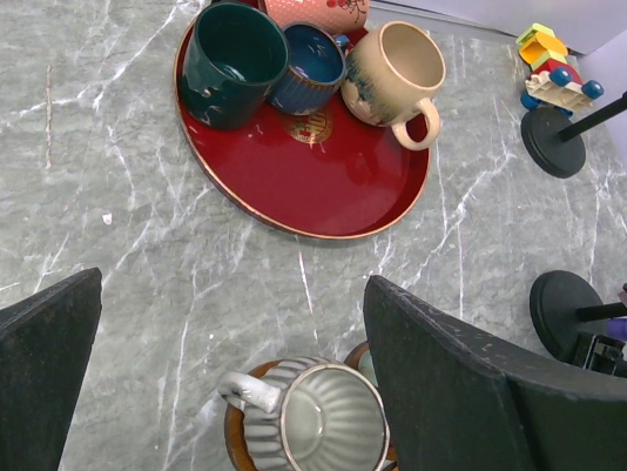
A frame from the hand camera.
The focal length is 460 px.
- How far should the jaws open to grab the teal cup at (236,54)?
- 7.8 centimetres.
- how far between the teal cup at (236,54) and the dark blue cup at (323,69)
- 9.8 centimetres.
